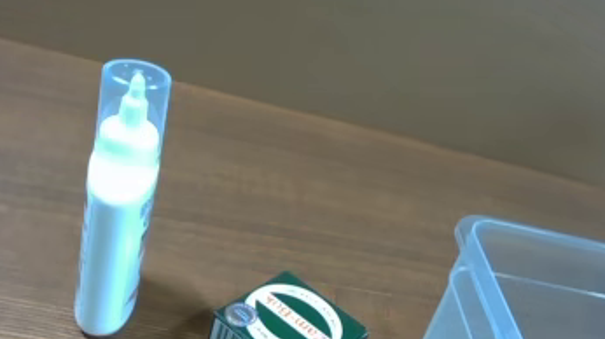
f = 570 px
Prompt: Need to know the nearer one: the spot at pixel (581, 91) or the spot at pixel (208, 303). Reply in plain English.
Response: The spot at pixel (208, 303) is nearer the lens.

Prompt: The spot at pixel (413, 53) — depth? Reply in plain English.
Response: Estimated at 592 mm.

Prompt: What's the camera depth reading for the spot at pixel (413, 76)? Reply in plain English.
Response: 604 mm from the camera.

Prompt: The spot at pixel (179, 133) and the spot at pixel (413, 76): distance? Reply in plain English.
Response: The distance is about 255 mm.

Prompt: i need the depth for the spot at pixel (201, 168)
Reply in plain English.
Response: Roughly 465 mm.

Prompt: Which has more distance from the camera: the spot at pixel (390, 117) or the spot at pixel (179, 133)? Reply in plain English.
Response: It's the spot at pixel (390, 117).

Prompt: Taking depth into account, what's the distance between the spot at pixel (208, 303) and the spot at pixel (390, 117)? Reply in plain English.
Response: Around 356 mm, point to point.

